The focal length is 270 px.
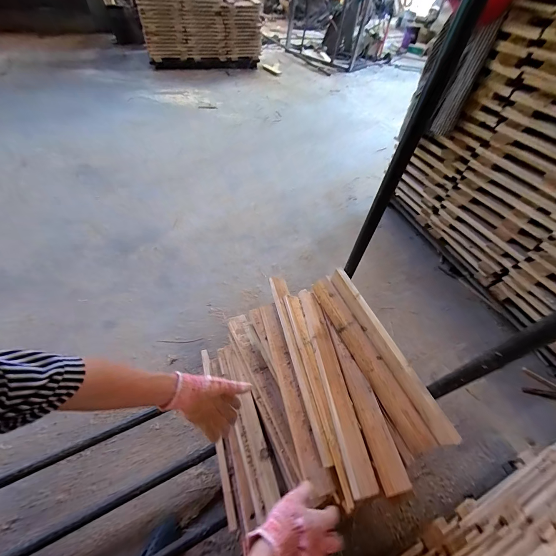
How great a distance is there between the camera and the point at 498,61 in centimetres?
118.8

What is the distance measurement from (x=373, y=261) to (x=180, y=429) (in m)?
1.420

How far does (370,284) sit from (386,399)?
1019 millimetres

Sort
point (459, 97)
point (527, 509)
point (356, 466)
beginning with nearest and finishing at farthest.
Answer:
1. point (356, 466)
2. point (527, 509)
3. point (459, 97)

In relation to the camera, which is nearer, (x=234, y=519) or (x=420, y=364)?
(x=234, y=519)

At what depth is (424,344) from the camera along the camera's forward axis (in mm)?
1423

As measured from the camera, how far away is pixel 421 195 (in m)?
1.770

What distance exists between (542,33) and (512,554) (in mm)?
1699

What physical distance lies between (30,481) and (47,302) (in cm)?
75.8

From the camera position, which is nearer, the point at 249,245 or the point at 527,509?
the point at 527,509

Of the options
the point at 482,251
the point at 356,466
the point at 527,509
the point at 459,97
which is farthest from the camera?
the point at 482,251

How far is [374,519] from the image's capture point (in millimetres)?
933

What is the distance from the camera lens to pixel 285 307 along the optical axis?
78.8cm

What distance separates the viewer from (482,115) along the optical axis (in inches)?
51.83

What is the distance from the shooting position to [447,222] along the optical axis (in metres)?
1.653

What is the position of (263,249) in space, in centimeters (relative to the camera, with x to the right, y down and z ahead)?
(-9.1, -17.8, 169.7)

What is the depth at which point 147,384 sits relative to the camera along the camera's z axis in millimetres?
431

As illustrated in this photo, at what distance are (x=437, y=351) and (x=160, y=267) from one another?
5.175 ft

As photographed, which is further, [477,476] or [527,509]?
[477,476]

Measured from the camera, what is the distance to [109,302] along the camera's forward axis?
4.510ft

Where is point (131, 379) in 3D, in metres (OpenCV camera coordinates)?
(-0.226, 0.156, 0.414)

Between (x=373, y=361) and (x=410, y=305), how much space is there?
98.2cm

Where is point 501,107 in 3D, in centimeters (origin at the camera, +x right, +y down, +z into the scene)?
(104.2, -79.3, 125.1)
